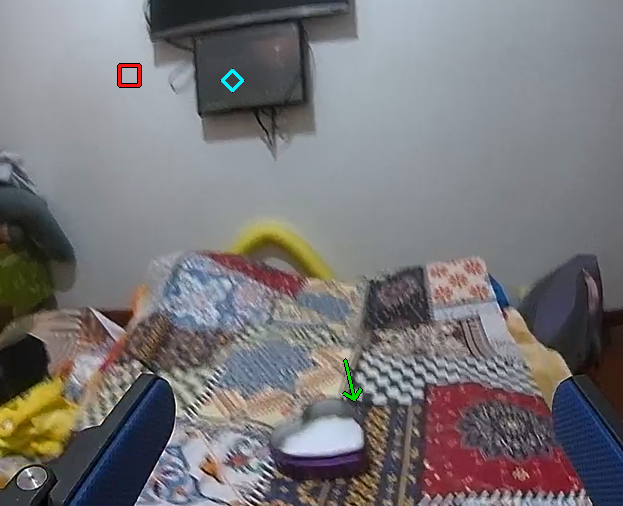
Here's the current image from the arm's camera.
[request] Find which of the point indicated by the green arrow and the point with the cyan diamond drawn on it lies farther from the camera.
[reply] the point with the cyan diamond drawn on it
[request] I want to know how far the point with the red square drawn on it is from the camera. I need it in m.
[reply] 1.58 meters
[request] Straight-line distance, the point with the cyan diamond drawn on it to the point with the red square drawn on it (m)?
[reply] 0.45 meters
